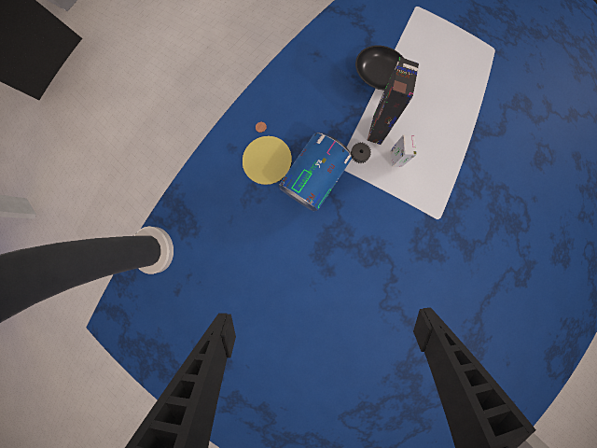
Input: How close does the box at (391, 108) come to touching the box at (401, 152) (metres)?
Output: 0.019 m
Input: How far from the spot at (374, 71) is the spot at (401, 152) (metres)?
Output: 0.196 m
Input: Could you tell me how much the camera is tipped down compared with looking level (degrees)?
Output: 86 degrees
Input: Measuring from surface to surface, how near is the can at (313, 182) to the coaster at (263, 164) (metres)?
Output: 0.019 m
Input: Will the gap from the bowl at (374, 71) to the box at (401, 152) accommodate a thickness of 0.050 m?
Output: Yes
